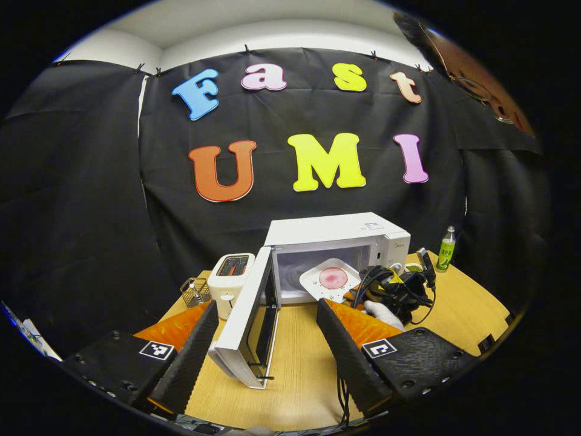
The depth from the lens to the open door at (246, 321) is 0.204 m.
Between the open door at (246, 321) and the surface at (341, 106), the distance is 0.970 m.
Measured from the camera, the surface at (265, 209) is 0.802 m away.
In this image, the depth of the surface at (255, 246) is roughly 0.809 m.
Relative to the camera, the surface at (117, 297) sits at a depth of 0.484 m.
